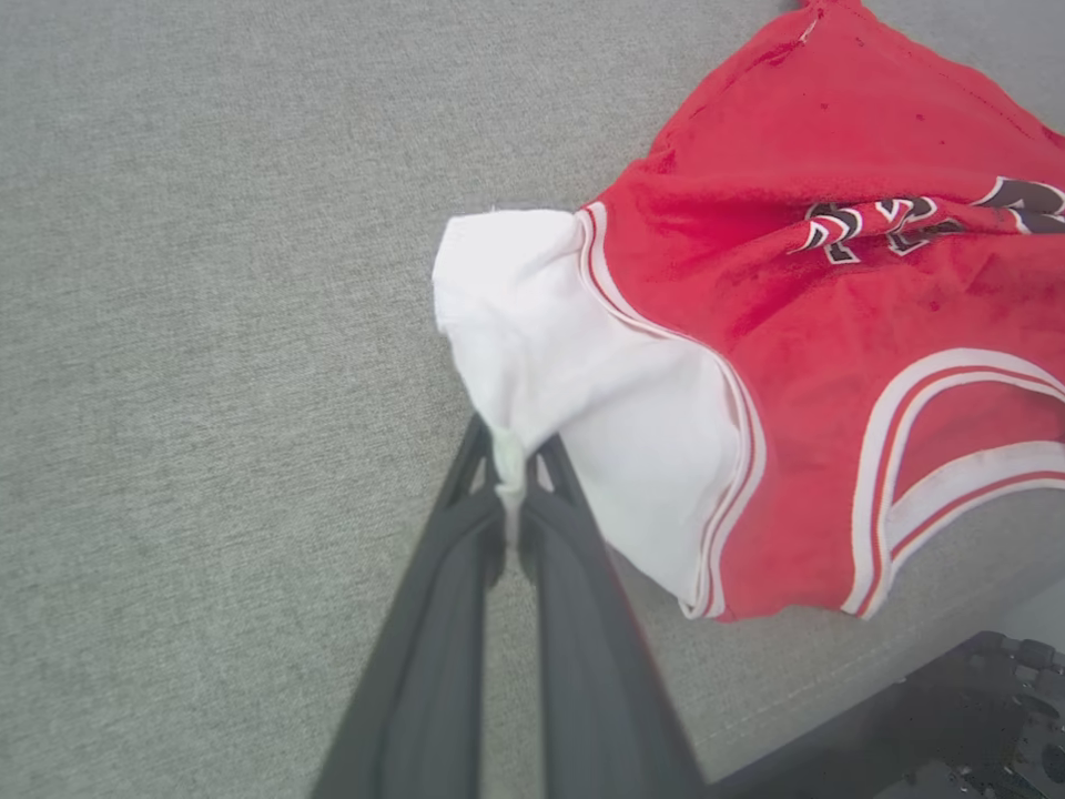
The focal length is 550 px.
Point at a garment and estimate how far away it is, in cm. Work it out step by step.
Position in the image: (927, 295)
Opposite edges: (697, 88), (974, 507)
Apparent size = √((974 − 697)² + (507 − 88)²) = 502 px
Real size ≈ 22.8 cm
Distance = focal length × real size ÷ apparent size = 550 × 22.8 ÷ 502 = 25.0 cm
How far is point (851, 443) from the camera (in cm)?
20.7
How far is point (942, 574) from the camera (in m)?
0.22
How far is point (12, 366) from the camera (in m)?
0.18
